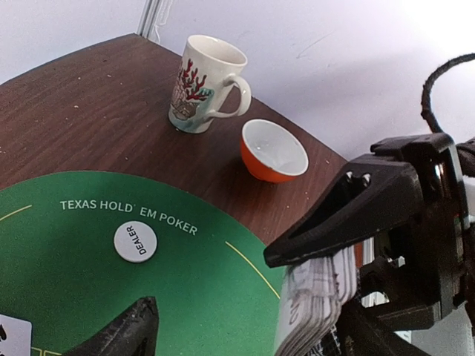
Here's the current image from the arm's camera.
the mug @ (x=213, y=63) L/R of the jaws	left
the white dealer disc @ (x=134, y=237) left-right offset from the jaws	left by 12.0 centimetres
Camera frame vertical offset sign from the tool axis for the mug @ (x=213, y=63)	up
the white dealer disc @ (x=134, y=237) along-axis offset from the fingertips	13.4 centimetres
remaining stroke from the jaw tips to the mug @ (x=213, y=63)	26.9 centimetres
